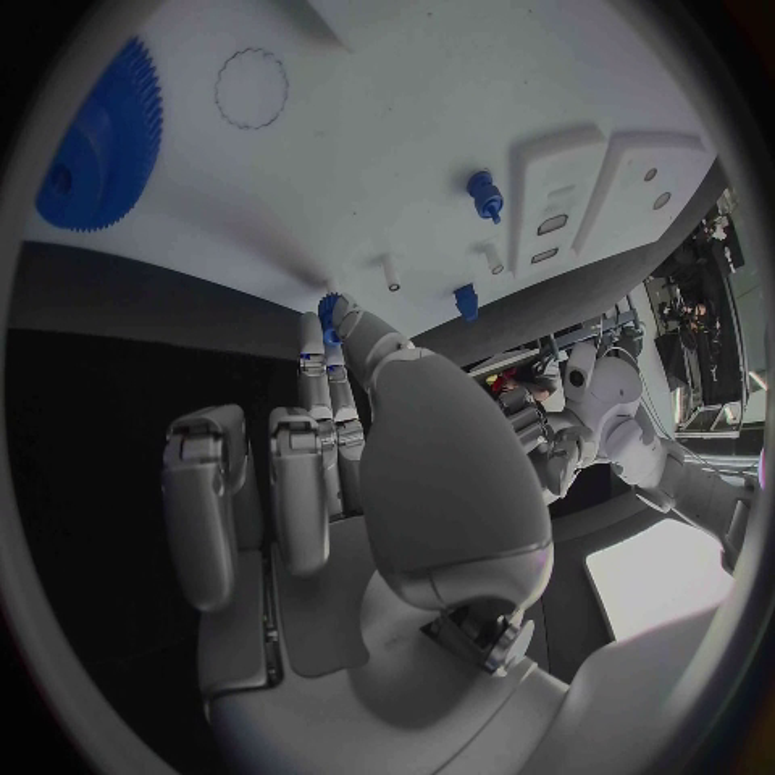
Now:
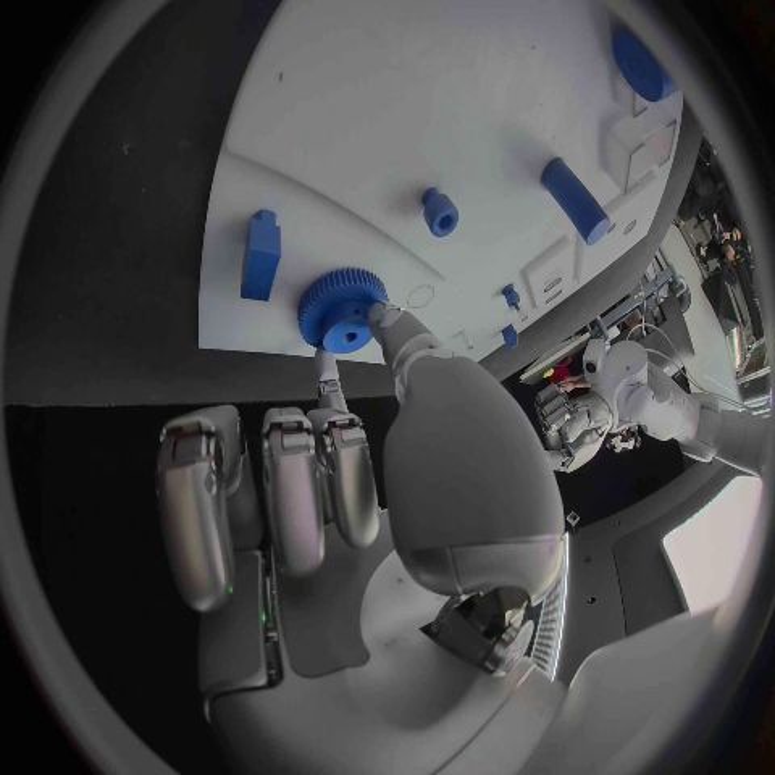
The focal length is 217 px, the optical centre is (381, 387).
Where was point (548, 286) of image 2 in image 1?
[546, 223]
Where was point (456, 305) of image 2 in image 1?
[361, 167]
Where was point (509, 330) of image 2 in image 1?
[467, 290]
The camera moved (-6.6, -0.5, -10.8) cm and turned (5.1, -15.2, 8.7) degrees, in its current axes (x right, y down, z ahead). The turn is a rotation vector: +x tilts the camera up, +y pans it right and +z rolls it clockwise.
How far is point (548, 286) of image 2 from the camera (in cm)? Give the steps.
In image 1: (546, 223)
Lens distortion: too large to triangulate
Estimated depth ≈ 18.6 cm
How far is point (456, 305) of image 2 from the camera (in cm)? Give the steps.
In image 1: (361, 167)
Lens distortion: too large to triangulate
Estimated depth ≈ 18.5 cm
